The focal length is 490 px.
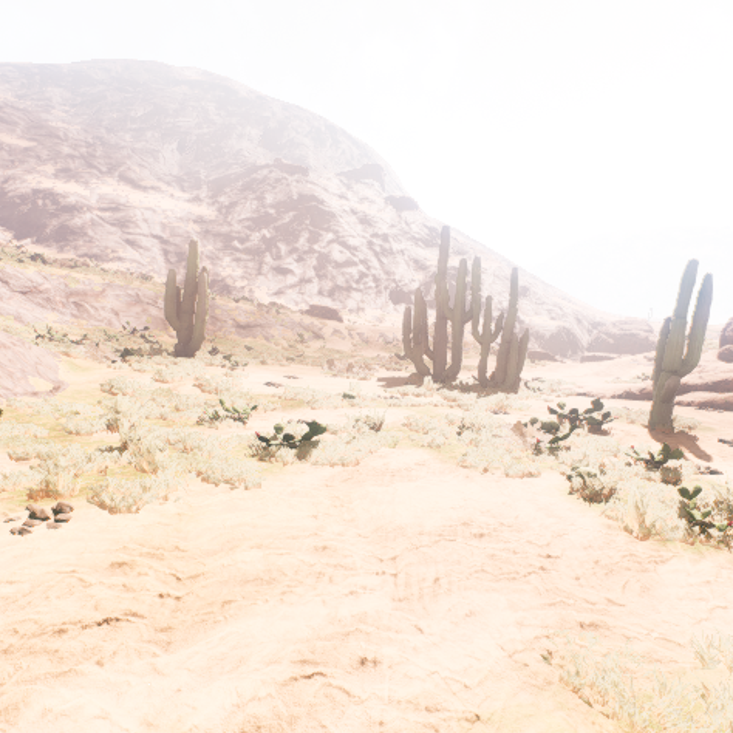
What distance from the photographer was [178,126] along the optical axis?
7524cm

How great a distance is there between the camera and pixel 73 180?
189ft

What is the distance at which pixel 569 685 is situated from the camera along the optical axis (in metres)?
2.30

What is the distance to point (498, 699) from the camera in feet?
7.16

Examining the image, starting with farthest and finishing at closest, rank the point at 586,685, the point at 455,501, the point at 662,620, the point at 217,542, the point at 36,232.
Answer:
the point at 36,232 → the point at 455,501 → the point at 217,542 → the point at 662,620 → the point at 586,685

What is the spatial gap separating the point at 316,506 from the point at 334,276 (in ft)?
150

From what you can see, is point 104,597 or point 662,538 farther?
point 662,538

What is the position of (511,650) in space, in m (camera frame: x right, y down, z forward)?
(0.80, 1.58, 2.57)

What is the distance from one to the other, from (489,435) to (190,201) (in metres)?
62.5

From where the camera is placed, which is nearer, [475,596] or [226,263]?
[475,596]

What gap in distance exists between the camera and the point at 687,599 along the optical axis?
322 cm

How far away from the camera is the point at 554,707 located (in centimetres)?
216

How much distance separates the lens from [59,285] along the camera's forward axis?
22604 mm

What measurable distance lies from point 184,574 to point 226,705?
52.7 inches

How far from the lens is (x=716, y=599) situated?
323cm

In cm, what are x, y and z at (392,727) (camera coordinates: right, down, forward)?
(11, 156, 200)

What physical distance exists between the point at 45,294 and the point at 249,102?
72.9m

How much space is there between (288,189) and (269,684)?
6289cm

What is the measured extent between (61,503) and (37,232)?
168 feet

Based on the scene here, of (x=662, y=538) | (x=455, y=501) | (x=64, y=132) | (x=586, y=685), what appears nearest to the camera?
(x=586, y=685)

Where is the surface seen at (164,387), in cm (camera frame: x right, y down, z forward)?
(-427, 50, 1088)

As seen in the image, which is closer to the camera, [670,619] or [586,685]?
[586,685]

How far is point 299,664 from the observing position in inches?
96.7
